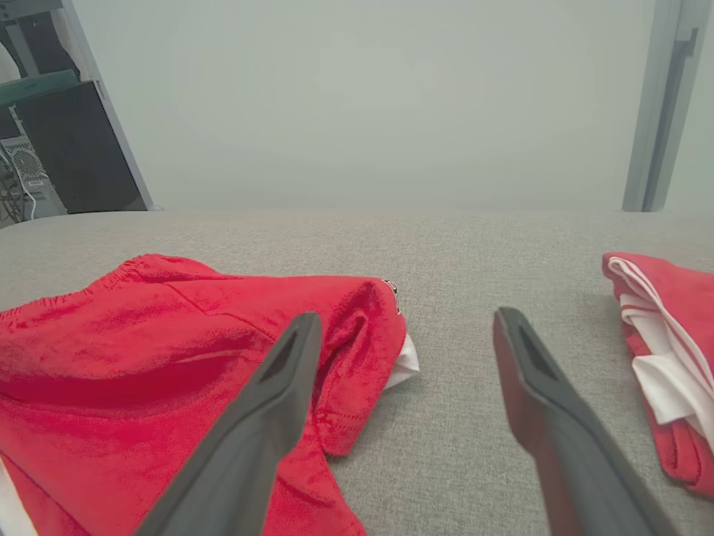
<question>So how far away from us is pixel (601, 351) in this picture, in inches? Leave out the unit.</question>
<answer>9</answer>
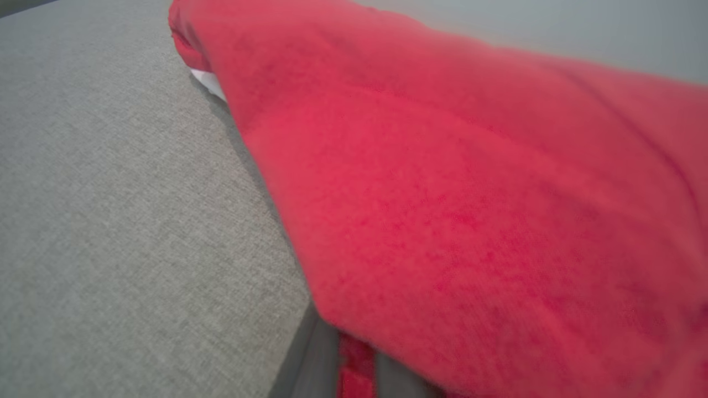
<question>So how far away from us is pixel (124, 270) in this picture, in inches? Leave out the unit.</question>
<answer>4</answer>
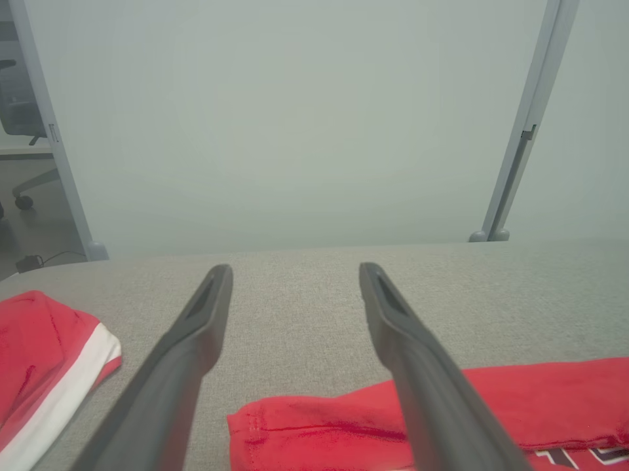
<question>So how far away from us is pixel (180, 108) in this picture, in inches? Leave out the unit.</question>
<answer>25</answer>
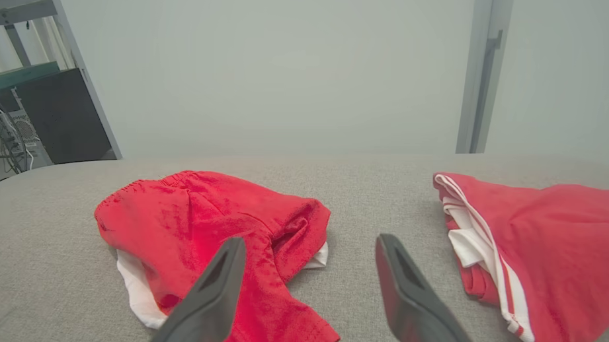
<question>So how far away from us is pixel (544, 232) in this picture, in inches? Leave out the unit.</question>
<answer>9</answer>
